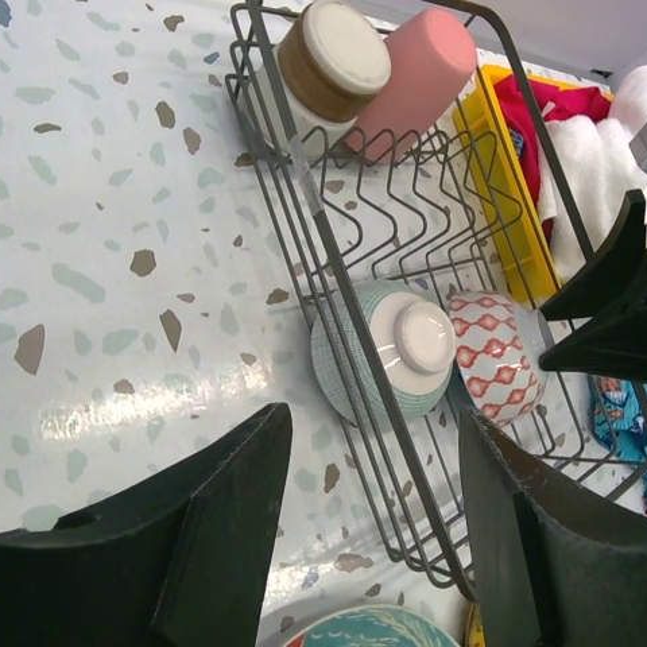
Direction to move the gripper sideways, away from the patterned bowl at pixel (499,343): left.
In image terms, the vertical direction the patterned bowl at pixel (499,343) must move to reach the blue-patterned bowl at pixel (374,626) is down.
If the robot picked up the patterned bowl at pixel (499,343), it would carry it to the blue-patterned bowl at pixel (374,626) by moving it to the left in the frame.
